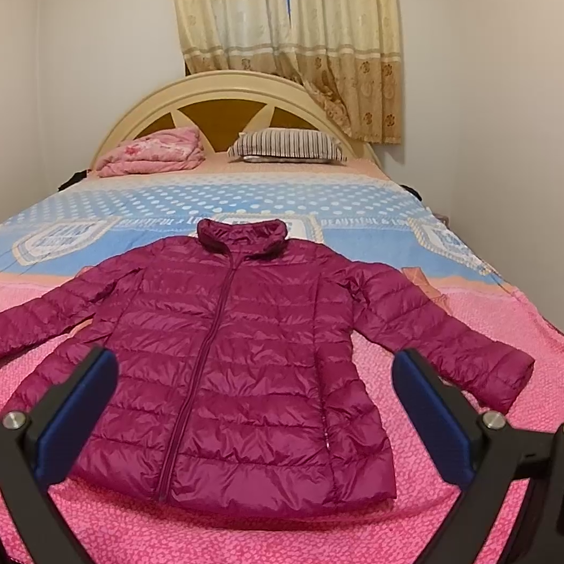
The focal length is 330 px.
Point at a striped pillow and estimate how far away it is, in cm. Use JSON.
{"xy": [281, 143], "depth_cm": 170.5}
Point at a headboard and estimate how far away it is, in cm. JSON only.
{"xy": [224, 104], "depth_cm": 191.3}
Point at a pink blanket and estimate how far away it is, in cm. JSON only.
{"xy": [167, 150], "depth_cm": 165.7}
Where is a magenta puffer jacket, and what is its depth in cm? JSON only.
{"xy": [241, 407], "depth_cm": 33.6}
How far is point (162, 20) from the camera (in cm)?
172.8
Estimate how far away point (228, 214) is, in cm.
96.7
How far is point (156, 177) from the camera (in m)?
1.536
